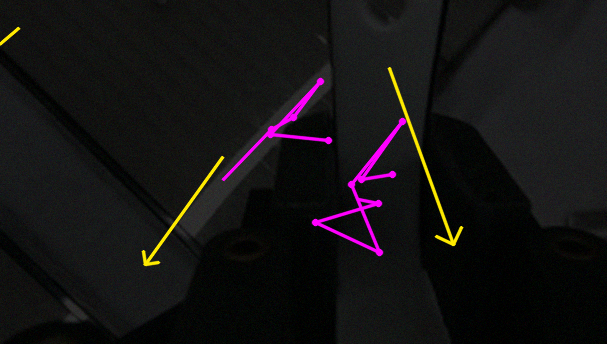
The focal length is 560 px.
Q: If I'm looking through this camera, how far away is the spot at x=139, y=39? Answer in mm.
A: About 256 millimetres.
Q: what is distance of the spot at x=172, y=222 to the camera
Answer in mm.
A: About 231 millimetres.
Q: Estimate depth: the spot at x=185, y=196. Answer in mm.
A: About 235 millimetres.
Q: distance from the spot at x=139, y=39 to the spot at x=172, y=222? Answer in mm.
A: About 88 millimetres.
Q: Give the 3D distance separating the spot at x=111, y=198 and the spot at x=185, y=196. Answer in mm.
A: About 30 millimetres.
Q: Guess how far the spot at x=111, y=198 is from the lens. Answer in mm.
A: About 233 millimetres.
